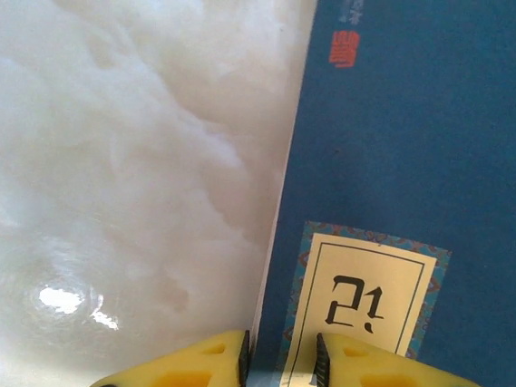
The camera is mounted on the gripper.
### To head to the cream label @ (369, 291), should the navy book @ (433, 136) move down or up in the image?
Down.

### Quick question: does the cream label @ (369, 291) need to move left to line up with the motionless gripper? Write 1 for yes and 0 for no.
1

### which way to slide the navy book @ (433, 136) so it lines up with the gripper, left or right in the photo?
Left.

